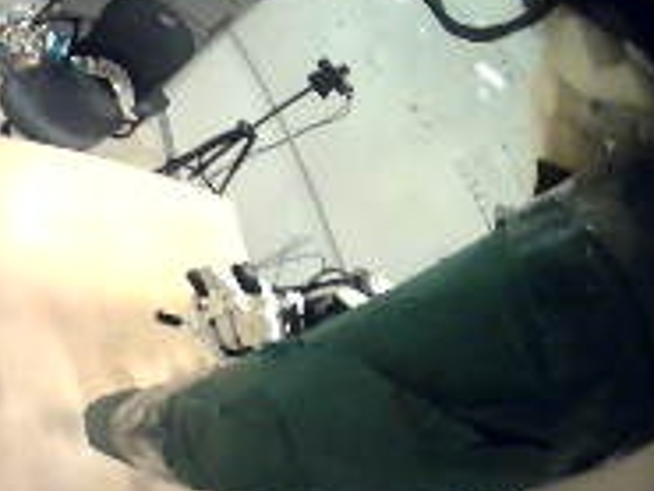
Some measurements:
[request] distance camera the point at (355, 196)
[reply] 126.1 centimetres
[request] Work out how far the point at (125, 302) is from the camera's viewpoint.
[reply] 35.9 centimetres
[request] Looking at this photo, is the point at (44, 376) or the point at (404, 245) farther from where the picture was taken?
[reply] the point at (404, 245)
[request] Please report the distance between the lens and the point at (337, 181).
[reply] 129.0 centimetres
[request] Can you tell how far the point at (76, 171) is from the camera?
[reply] 35.8 centimetres
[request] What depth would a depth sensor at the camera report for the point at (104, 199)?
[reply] 40.0 centimetres
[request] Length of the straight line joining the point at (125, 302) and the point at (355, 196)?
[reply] 106.6 centimetres
